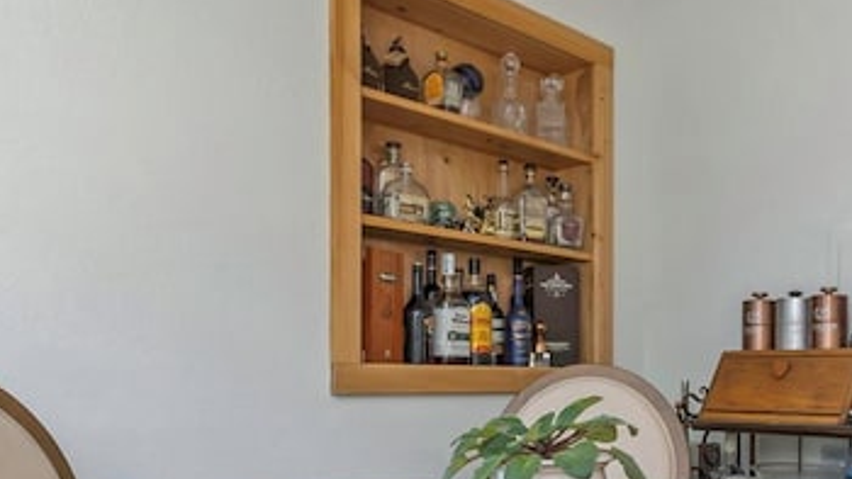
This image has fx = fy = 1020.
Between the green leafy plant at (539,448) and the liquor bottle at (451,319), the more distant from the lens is the liquor bottle.
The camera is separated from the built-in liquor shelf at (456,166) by 2.91 metres.
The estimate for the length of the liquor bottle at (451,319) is 0.30 metres.
